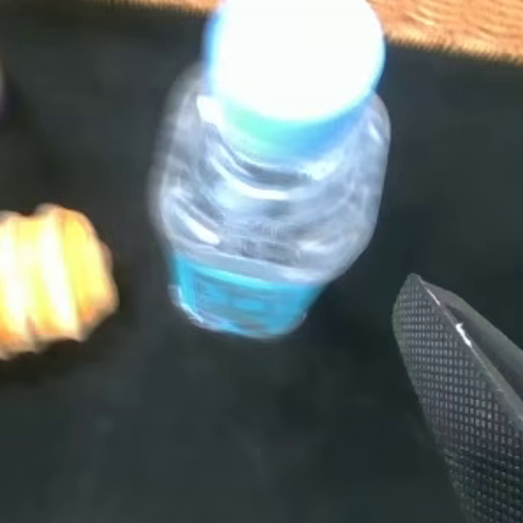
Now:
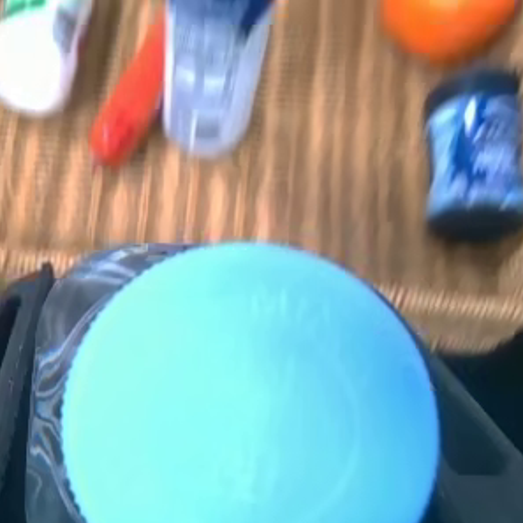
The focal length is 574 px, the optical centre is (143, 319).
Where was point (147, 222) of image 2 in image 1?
out of view
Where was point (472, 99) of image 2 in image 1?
out of view
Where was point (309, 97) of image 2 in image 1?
out of view
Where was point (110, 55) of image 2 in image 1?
out of view
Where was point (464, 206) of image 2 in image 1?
out of view
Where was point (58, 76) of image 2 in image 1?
out of view
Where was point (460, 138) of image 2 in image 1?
out of view
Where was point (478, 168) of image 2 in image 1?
out of view
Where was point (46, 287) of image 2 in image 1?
on the gripper
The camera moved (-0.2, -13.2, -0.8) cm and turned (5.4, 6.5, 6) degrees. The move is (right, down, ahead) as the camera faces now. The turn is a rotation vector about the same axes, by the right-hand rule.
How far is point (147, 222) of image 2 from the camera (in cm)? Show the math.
Match in image 1: out of view, so can't triangulate
Estimated depth ≈ 33.9 cm
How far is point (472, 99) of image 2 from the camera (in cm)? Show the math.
Match in image 1: out of view, so can't triangulate
Estimated depth ≈ 30.1 cm
